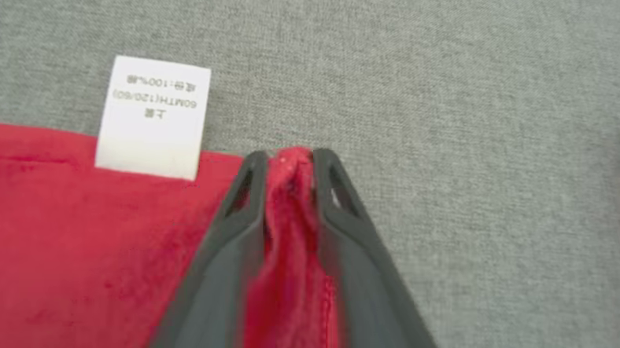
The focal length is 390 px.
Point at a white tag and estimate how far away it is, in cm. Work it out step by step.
Pixel: (158, 90)
Edge pixels: (145, 173), (160, 61)
Apparent size = √((160 − 145)² + (173 − 61)²) = 113 px
Actual size ≈ 3.0 cm
Depth = focal length × actual size ÷ apparent size = 390 × 3.0 ÷ 113 = 10.4 cm
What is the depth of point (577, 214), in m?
0.132
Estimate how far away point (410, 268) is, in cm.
11.3
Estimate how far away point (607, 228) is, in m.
0.132
